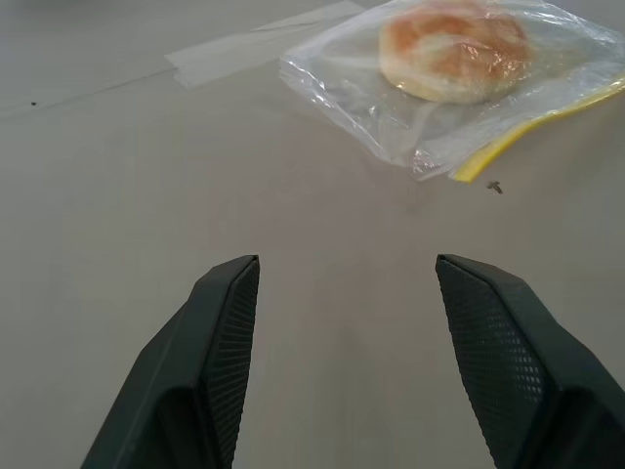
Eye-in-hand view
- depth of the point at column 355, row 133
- 20.6 centimeters
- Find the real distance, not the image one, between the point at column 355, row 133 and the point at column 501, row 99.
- 8.1 centimeters
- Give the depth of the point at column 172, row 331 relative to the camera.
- 6.6 centimeters
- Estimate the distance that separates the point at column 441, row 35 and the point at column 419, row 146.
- 7.6 centimeters
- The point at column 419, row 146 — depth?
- 19.8 centimeters
